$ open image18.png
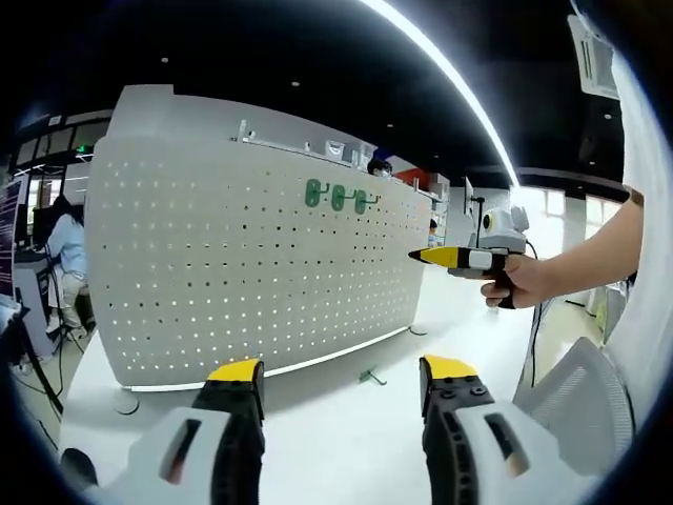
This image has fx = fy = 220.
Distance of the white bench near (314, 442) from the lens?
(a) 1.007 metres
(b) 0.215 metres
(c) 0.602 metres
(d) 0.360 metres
(b) 0.215 metres
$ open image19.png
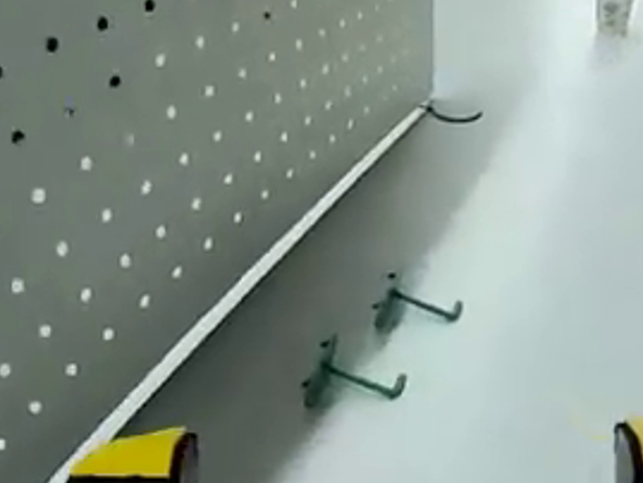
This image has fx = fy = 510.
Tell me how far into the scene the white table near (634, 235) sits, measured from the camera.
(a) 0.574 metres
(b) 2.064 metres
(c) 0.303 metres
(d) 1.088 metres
(c) 0.303 metres
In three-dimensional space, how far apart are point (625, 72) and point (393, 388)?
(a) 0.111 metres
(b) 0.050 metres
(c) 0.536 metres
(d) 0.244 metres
(c) 0.536 metres
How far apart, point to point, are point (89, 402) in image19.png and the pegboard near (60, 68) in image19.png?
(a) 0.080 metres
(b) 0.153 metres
(b) 0.153 metres
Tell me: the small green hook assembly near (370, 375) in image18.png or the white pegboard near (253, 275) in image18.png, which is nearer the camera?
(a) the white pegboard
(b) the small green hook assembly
(a) the white pegboard
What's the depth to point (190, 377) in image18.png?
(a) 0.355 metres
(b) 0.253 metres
(b) 0.253 metres
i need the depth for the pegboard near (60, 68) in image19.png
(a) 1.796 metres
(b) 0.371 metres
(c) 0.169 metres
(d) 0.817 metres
(c) 0.169 metres
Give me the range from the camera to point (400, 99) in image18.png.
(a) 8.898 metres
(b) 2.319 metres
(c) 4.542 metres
(b) 2.319 metres
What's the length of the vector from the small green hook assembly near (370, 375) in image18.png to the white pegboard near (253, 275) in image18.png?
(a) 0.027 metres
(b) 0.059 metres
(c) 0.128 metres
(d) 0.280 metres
(d) 0.280 metres
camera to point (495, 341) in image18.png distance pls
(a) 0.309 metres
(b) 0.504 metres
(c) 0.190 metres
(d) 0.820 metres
(b) 0.504 metres
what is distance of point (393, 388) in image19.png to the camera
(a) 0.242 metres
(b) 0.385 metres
(a) 0.242 metres
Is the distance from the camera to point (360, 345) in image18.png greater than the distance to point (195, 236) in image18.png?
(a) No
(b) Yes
(b) Yes
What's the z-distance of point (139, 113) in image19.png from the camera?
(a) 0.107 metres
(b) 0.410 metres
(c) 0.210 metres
(c) 0.210 metres
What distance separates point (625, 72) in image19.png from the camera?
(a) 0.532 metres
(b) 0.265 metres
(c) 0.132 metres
(a) 0.532 metres
